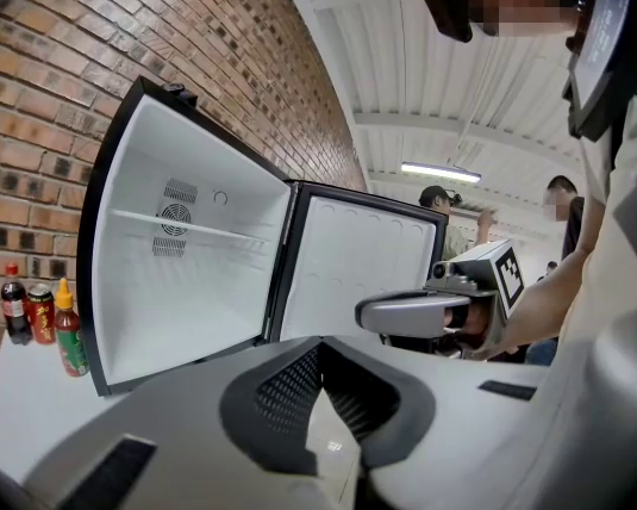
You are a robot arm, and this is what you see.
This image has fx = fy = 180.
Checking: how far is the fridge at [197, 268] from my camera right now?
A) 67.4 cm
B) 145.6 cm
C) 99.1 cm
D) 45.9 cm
D) 45.9 cm
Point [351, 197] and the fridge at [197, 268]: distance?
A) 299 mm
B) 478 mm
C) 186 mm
B) 478 mm
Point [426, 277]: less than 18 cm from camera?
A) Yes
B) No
B) No
